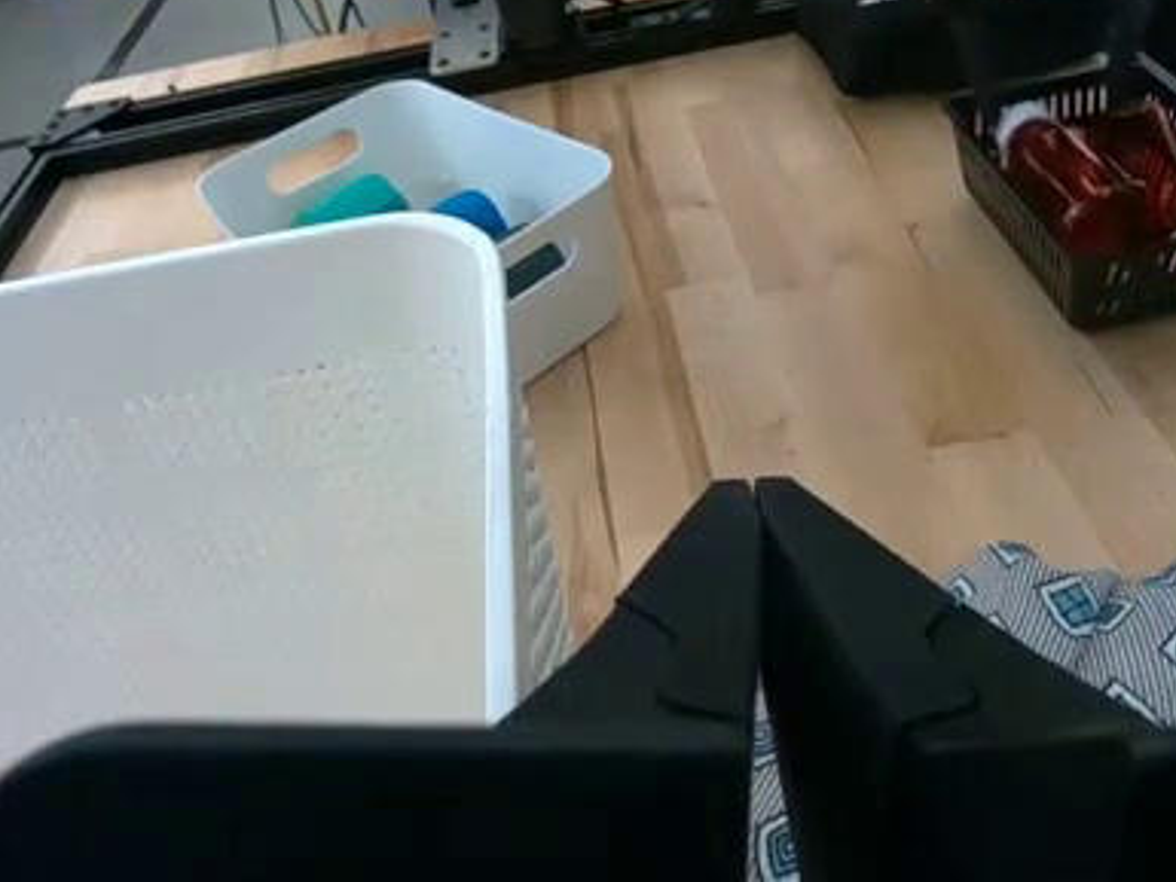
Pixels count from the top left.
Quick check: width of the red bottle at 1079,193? 3.5 centimetres.
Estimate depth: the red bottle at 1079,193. 43.0 centimetres.
